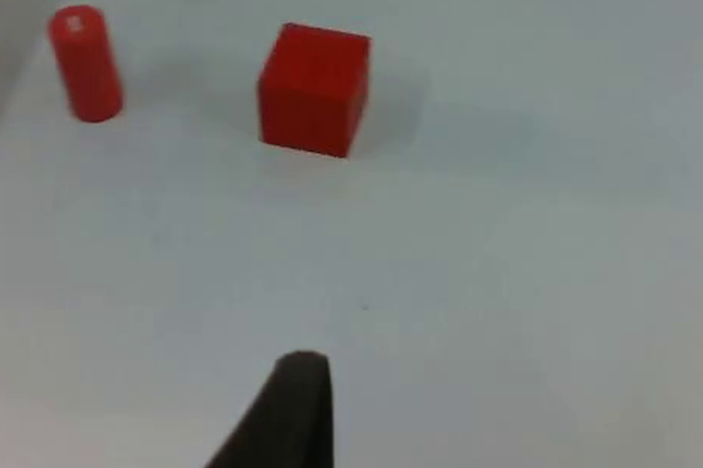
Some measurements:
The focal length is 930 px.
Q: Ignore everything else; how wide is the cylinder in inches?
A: 1.1 in
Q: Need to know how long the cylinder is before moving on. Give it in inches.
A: 2.6 in
